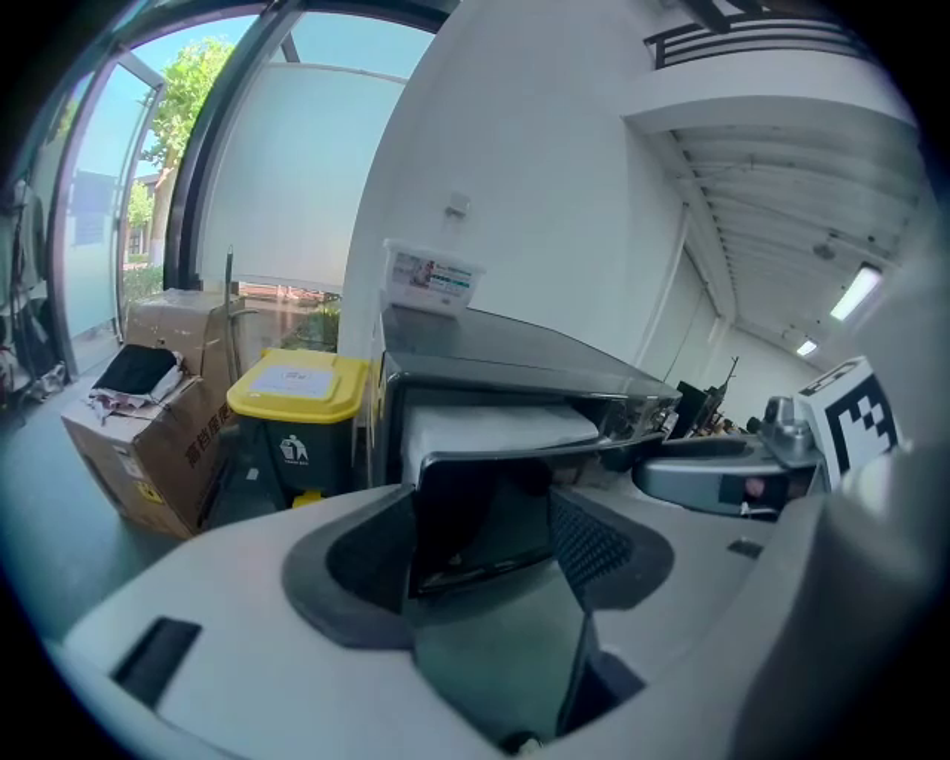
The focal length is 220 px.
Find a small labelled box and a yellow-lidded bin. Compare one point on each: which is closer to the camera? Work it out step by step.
Small labelled box: at (431, 279), depth ≈ 31.8 cm
Yellow-lidded bin: at (297, 389), depth ≈ 48.7 cm
Depths: 31.8 < 48.7
Closer to the camera: small labelled box
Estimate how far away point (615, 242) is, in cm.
117.5
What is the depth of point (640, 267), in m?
1.384
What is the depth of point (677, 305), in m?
2.190
